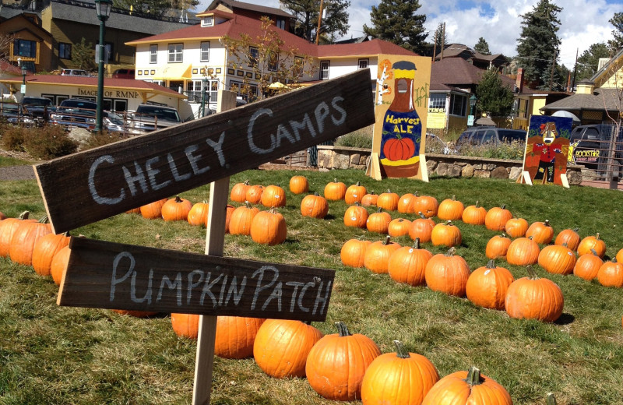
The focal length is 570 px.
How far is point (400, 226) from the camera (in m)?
8.445
